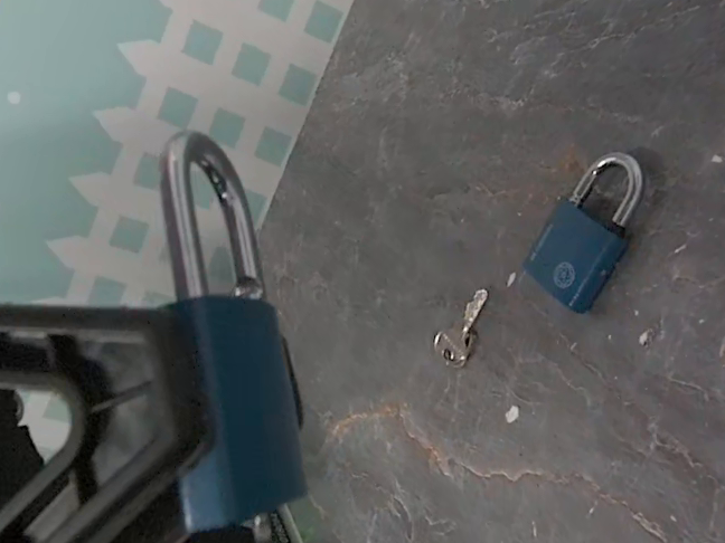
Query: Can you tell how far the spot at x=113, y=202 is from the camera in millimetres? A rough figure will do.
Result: approx. 668 mm
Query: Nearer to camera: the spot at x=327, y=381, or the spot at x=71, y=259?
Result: the spot at x=327, y=381
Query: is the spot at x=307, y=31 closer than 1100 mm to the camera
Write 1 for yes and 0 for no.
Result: 1
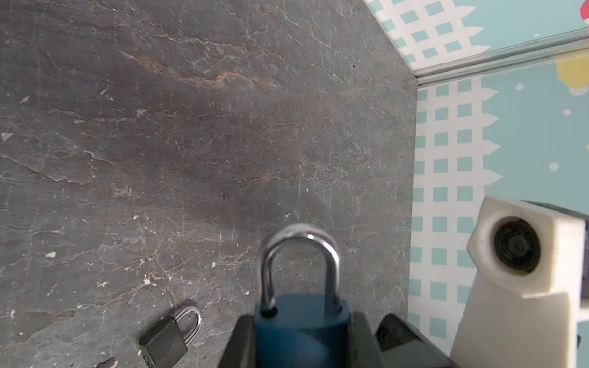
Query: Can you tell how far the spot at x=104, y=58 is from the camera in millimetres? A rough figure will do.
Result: approx. 258 mm
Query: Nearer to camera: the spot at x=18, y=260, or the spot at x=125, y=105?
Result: the spot at x=18, y=260
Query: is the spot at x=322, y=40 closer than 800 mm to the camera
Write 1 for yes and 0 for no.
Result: 1
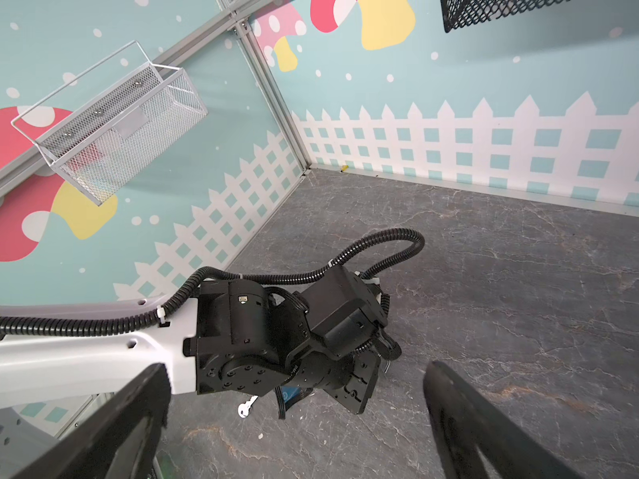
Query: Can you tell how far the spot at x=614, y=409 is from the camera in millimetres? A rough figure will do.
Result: approx. 318 mm
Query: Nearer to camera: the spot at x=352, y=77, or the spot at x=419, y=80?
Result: the spot at x=419, y=80
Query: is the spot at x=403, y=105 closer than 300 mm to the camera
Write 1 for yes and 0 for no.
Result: 0
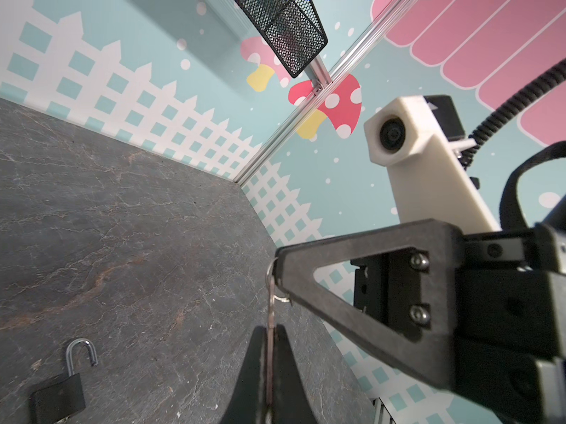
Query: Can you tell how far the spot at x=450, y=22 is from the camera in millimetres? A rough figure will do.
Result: approx. 646 mm
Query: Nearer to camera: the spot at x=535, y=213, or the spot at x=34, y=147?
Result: the spot at x=34, y=147
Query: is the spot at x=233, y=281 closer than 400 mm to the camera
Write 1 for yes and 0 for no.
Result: 0
